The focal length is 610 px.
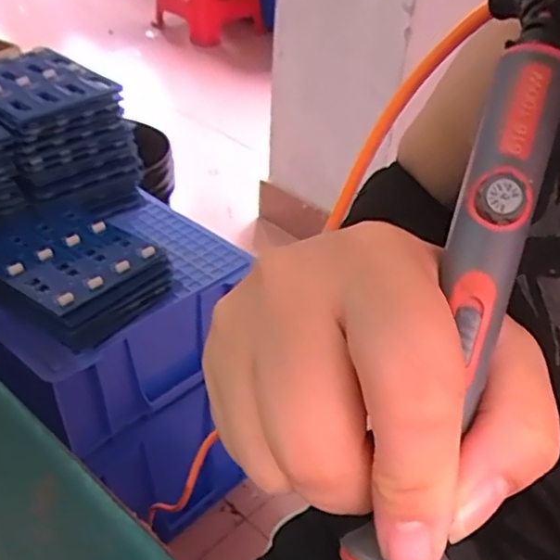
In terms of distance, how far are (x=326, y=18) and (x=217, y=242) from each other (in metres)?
0.751

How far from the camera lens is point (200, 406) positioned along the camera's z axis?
3.079ft

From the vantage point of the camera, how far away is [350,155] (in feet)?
5.663

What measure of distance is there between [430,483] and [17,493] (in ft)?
0.568

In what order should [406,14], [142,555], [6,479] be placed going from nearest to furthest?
[142,555], [6,479], [406,14]

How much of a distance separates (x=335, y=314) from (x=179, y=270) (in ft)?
2.524

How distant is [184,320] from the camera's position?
2.869 feet

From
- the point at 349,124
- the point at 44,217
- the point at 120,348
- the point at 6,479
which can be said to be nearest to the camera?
the point at 6,479

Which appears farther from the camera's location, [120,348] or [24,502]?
[120,348]

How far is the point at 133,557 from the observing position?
0.678 ft

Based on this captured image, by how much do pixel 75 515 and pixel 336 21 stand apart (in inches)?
55.38

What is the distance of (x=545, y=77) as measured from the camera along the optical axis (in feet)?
0.472

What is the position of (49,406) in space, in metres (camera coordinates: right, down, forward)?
(-0.289, 0.161, 0.763)

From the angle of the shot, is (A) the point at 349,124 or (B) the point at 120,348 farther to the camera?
(A) the point at 349,124

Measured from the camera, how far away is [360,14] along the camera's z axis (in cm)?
141.2

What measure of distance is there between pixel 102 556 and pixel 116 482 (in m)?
0.732

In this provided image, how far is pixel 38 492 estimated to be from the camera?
227 mm

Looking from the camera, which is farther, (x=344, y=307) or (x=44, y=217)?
(x=44, y=217)

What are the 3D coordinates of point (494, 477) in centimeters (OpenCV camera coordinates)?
(4.8, 4.5, 13.1)

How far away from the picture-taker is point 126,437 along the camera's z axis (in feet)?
2.786

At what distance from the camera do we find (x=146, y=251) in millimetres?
788

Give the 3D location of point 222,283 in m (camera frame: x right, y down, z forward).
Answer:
(-0.082, 0.008, 0.885)

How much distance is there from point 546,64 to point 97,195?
872 millimetres
